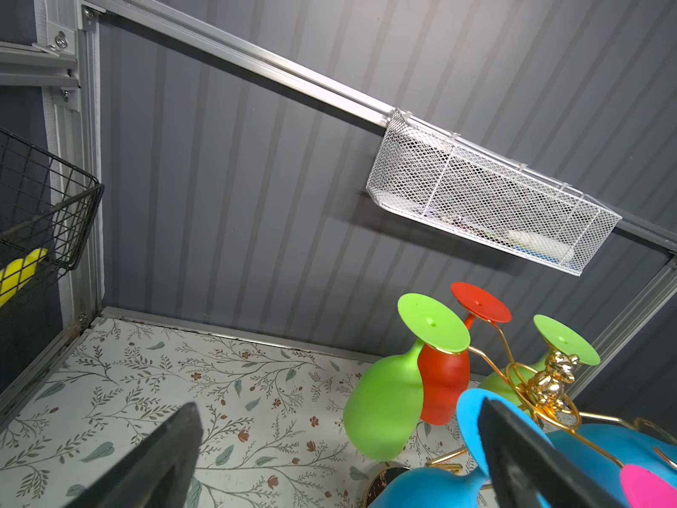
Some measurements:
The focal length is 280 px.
Q: Tell me whether the surface at (582, 393) is closer to the camera than the surface at (347, 368).
A: Nope
Q: depth from camera for the surface at (78, 335)
In inches, please. Leave out the unit.
A: 19.5
Q: What's farther from the viewpoint: the surface at (402, 281) or the surface at (239, 54)?
A: surface at (402, 281)
